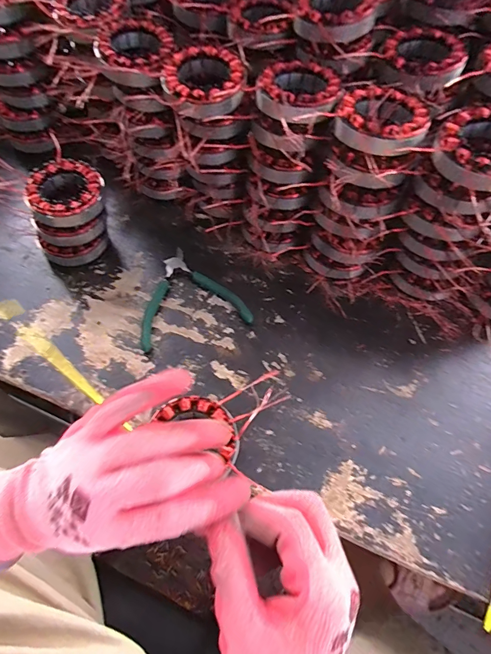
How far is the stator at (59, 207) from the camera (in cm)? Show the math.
Edges: (24, 193), (102, 193)
Physical span ≈ 9.3 cm
Span in the image = 102 − 24 = 78 px
Focal length ≈ 380 px
Distance = focal length × physical span ÷ span in the image = 380 × 9.3 ÷ 78 = 45.3 cm
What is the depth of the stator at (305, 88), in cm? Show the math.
Edges: (255, 90), (344, 90)
Physical span ≈ 9.2 cm
Span in the image = 344 − 255 = 89 px
Distance = focal length × physical span ÷ span in the image = 380 × 9.2 ÷ 89 = 39.3 cm
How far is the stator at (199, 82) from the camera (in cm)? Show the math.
Edges: (161, 82), (246, 82)
Physical span ≈ 9.0 cm
Span in the image = 246 − 161 = 85 px
Distance = focal length × physical span ÷ span in the image = 380 × 9.0 ÷ 85 = 40.2 cm
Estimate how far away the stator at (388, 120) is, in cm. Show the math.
Edges: (334, 120), (431, 120)
Physical span ≈ 9.5 cm
Span in the image = 431 − 334 = 97 px
Distance = focal length × physical span ÷ span in the image = 380 × 9.5 ÷ 97 = 37.2 cm
